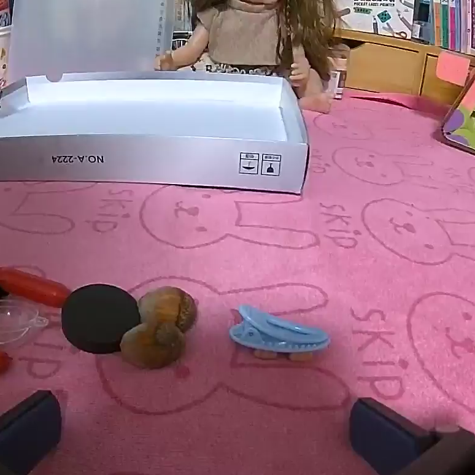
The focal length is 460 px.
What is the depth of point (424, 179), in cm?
33.8
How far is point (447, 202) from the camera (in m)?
0.305
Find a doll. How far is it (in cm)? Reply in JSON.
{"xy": [267, 15], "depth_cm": 45.3}
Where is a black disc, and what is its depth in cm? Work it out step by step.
Pixel: (99, 314)
Edge pixels: (61, 319), (140, 319)
Apparent size = 140 - 61 = 79 px
True size: about 3.2 cm
Depth = focal length * true size / apparent size = 460 * 3.2 / 79 = 18.6 cm
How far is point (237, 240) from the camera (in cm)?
24.7
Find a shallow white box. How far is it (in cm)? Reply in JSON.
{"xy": [185, 118], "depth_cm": 40.9}
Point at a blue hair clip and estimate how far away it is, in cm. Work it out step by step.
Pixel: (267, 334)
Edge pixels: (235, 324), (315, 351)
Apparent size = sqrt((315 - 235)^2 + (351 - 324)^2) = 84 px
True size: about 3.4 cm
Depth = focal length * true size / apparent size = 460 * 3.4 / 84 = 18.6 cm
